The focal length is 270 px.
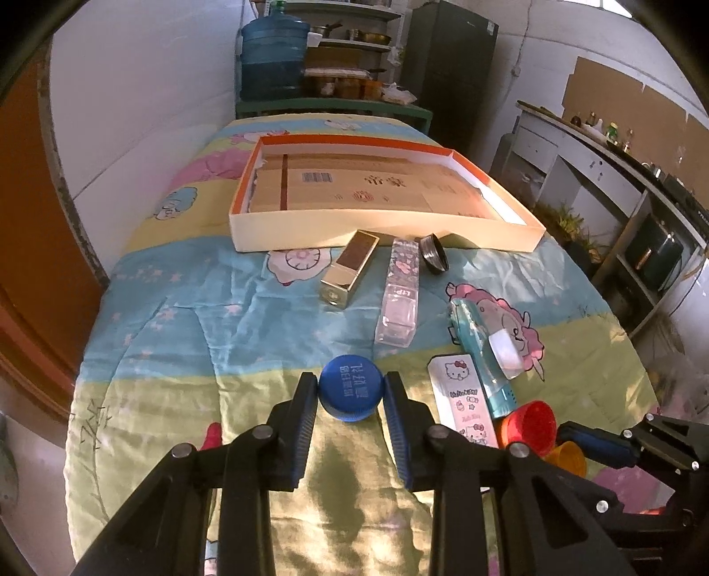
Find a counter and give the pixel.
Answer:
(621, 169)

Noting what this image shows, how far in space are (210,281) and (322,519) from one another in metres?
0.157

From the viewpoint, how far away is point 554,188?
3.313 feet

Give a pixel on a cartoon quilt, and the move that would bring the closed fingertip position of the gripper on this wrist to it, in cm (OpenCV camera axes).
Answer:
(200, 310), offset (-9.3, -3.4, 2.1)

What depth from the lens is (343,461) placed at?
0.358ft

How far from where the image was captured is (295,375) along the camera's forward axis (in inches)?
5.26

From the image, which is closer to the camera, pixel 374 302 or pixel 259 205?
pixel 374 302

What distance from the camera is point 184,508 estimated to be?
44mm

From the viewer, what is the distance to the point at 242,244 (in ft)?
0.600

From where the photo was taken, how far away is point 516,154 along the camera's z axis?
1.157 meters

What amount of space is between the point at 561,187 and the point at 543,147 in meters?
0.232

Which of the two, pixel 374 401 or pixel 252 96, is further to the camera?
pixel 252 96

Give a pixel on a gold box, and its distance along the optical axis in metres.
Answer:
[350,268], 0.167 metres

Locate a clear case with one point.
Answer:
(398, 298)

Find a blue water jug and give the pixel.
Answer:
(273, 53)

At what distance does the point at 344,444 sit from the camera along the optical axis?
0.376 feet

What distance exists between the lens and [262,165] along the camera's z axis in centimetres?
29.9

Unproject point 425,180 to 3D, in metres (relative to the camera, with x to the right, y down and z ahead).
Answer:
(0.093, -0.160, 0.301)

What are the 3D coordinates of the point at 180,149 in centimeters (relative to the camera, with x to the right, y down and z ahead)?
(-26.1, -24.4, 30.2)

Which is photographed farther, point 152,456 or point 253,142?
point 253,142

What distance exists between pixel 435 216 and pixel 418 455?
17.4 centimetres

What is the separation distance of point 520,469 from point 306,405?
0.254 feet

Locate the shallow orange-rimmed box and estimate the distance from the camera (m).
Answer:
(381, 231), 0.198 m
